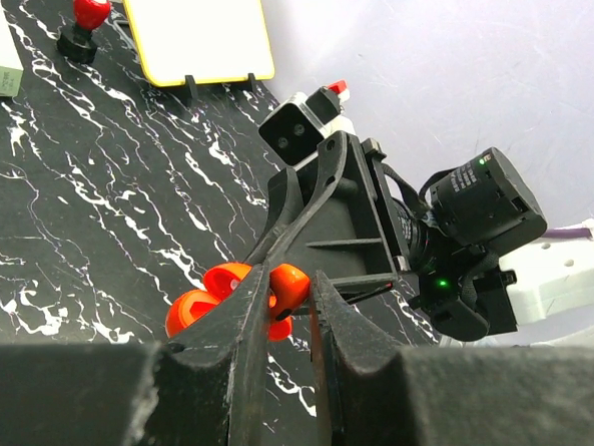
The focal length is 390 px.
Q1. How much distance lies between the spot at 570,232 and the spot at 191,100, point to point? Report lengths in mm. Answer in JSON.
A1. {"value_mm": 473}

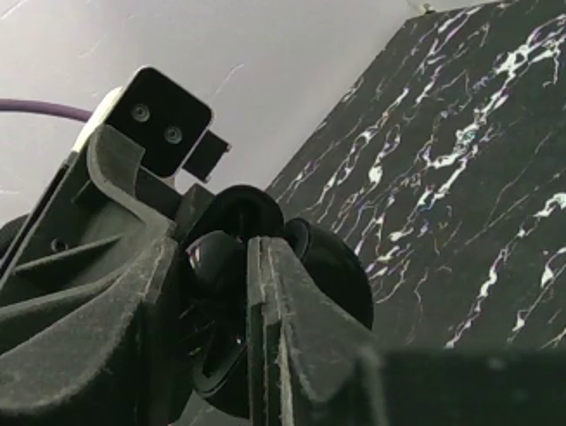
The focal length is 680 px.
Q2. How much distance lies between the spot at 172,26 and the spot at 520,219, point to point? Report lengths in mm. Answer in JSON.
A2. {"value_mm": 447}

